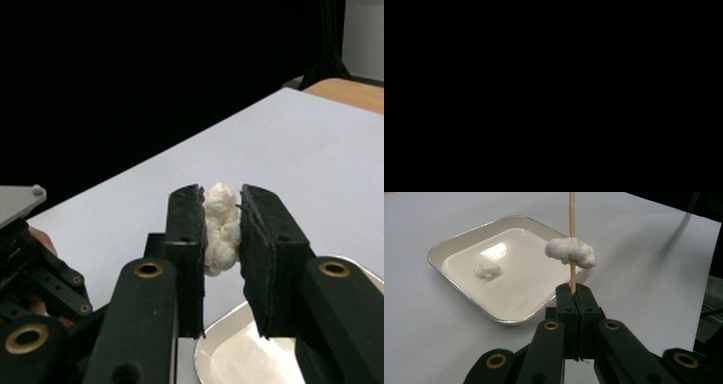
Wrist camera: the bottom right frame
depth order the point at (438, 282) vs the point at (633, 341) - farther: The point at (438, 282)
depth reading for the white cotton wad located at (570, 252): 9.4 cm
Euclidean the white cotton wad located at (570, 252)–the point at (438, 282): 16.5 cm
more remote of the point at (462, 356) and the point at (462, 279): The point at (462, 279)
